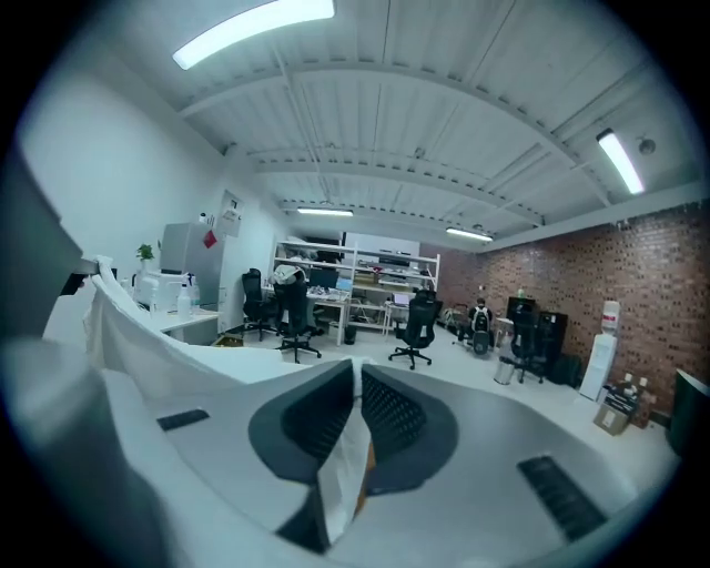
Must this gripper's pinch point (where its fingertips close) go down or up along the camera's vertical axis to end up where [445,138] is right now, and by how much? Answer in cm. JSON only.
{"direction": "up", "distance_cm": 168.7}

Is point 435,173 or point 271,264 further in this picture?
point 271,264

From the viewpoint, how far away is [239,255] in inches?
89.97

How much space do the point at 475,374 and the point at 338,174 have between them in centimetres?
360.9

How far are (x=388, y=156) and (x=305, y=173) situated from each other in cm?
127.8

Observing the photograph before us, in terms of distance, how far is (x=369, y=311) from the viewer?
12.840 feet

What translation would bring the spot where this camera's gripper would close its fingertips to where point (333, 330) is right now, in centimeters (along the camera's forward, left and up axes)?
(299.5, 46.5, -86.1)

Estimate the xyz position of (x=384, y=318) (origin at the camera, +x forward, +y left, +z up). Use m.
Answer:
(3.583, -0.589, -0.802)

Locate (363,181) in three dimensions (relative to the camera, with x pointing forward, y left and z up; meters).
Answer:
(2.603, -0.095, 1.762)

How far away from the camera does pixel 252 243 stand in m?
2.58

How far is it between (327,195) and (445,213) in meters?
2.54

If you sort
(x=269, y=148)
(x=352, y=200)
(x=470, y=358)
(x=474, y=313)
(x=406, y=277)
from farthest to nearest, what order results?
(x=406, y=277) > (x=352, y=200) > (x=474, y=313) > (x=470, y=358) > (x=269, y=148)

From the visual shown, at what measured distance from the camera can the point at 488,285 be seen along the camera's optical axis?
3702mm

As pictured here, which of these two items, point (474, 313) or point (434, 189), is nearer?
point (434, 189)

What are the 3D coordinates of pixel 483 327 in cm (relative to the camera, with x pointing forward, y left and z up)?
(264.1, -237.6, -85.5)

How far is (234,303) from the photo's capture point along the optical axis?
7.533 feet

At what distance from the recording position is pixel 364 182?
2.65 m

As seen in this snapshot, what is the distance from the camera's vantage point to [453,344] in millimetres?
3224

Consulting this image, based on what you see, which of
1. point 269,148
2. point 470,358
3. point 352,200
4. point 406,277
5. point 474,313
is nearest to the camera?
point 269,148

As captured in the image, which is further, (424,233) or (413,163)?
(424,233)

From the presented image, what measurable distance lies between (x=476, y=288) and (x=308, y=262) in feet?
15.09

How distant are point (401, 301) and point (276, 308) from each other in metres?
2.40

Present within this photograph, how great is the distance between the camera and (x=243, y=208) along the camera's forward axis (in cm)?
215.5

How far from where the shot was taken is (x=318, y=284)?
325.5 centimetres

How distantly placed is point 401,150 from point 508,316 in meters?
3.50

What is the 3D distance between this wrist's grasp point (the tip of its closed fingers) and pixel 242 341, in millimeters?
2323

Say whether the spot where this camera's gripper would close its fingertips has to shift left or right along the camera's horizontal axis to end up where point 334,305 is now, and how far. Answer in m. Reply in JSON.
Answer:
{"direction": "left", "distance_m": 0.375}
